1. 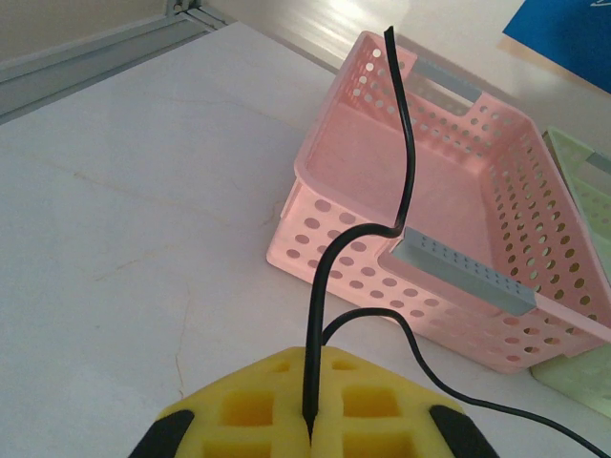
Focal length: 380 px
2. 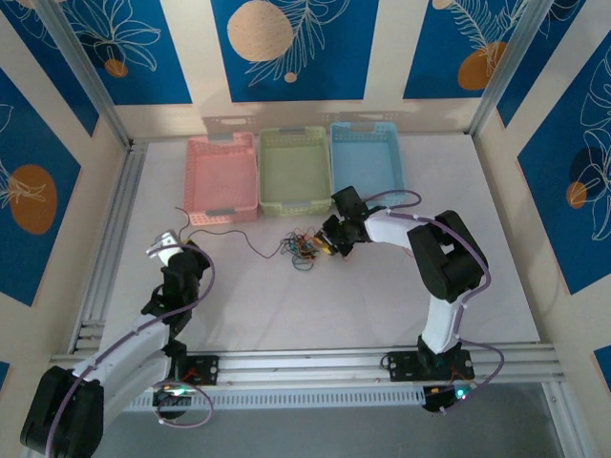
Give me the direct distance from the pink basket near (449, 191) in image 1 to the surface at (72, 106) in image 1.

35.2 centimetres

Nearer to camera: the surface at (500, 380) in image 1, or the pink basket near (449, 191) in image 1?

the surface at (500, 380) in image 1

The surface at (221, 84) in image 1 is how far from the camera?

37.4 centimetres

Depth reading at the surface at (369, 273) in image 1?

22.3 centimetres

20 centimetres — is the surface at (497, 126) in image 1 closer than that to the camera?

no

